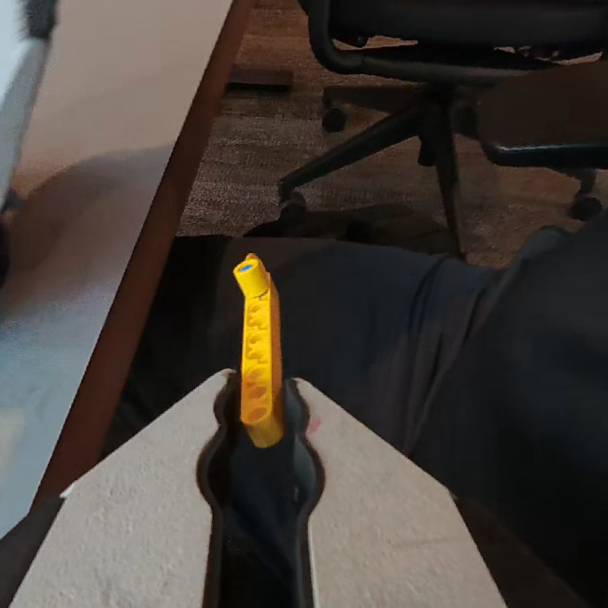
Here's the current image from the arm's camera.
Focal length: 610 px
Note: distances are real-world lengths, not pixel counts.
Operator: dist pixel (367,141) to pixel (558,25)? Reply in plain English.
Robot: A string stretched from pixel (367,141) to pixel (558,25) would measure 38 cm.
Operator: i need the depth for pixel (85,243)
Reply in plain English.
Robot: The distance between the lens and pixel (85,243) is 24 cm.
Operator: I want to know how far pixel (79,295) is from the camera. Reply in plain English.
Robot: Relative to the camera, pixel (79,295) sits at a depth of 22 cm.
